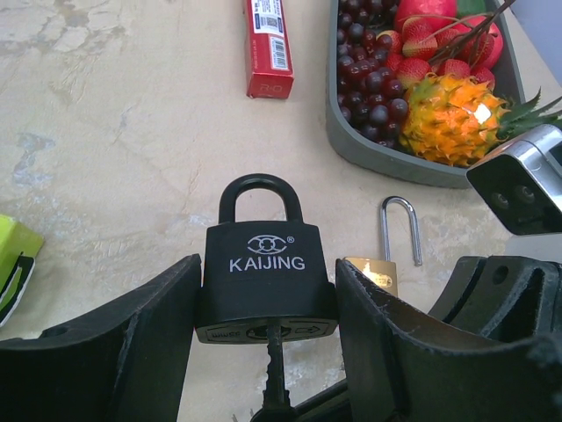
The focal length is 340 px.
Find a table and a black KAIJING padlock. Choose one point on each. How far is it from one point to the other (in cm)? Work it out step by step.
Table: pixel (106, 132), depth ~ 34.6 cm
Black KAIJING padlock: pixel (266, 277), depth ~ 13.7 cm
Offset across the image ~ 20.6 cm
Depth offset = 34.6 - 13.7 = 20.9 cm
Straight-line distance = sqrt(offset across the image**2 + depth offset**2) = sqrt(20.6**2 + 20.9**2) = 29.3 cm
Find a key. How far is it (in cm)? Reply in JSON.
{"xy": [274, 360], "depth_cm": 12.9}
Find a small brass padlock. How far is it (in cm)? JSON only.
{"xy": [376, 272], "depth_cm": 34.2}
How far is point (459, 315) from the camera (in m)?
0.133
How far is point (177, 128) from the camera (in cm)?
36.7
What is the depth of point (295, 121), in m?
0.406
